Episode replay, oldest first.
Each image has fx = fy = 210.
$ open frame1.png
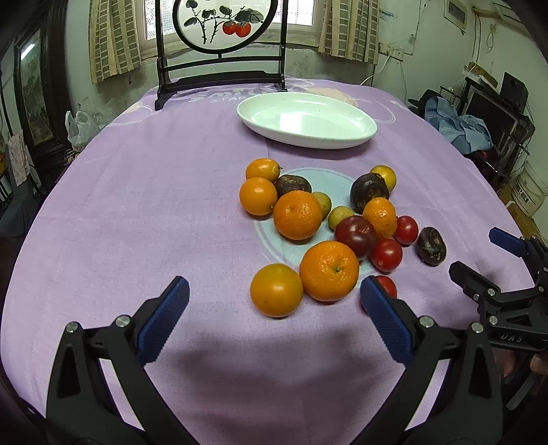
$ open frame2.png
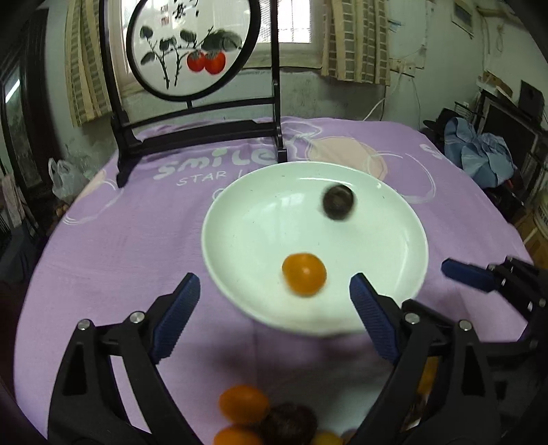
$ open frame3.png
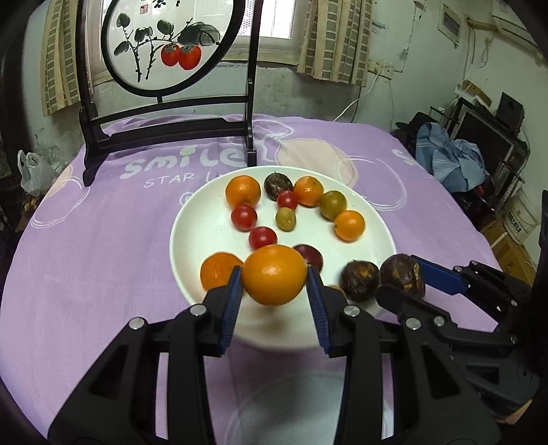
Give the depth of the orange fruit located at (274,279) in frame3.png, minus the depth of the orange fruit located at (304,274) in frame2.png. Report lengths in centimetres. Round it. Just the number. -7
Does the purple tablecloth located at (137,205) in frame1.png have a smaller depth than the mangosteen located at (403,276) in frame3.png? No
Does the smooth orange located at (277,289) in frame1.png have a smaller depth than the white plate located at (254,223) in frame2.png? Yes
